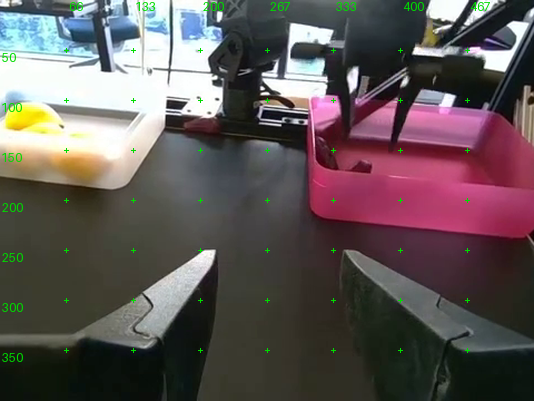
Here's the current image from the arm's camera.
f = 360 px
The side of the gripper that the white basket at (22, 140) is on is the left.
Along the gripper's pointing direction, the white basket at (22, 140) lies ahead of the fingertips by 0.278 meters.
